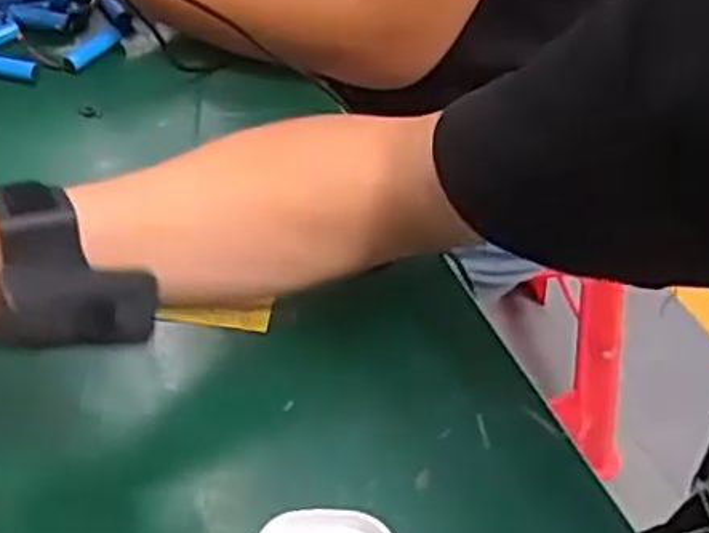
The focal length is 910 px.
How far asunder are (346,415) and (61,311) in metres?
0.174

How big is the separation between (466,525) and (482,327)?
113mm

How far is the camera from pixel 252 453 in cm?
46.9

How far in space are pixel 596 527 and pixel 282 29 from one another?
0.351m

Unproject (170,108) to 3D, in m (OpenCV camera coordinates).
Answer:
(-0.130, -0.111, 0.622)

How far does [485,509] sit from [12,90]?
1.491 feet

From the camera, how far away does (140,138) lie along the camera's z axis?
2.000 feet

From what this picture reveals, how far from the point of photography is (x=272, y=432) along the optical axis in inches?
18.57

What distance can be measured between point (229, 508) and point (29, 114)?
13.63 inches

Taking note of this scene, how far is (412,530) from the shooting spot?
0.427 metres

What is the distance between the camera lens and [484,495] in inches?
17.39

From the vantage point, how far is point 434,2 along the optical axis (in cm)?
62.1

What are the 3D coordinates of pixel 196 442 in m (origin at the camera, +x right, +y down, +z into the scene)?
(-0.083, 0.090, 0.469)

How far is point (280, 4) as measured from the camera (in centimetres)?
58.0

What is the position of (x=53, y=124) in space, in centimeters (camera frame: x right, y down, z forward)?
(-22.1, -10.5, 63.9)

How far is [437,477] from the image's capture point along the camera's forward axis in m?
0.447

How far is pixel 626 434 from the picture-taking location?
127.3 centimetres
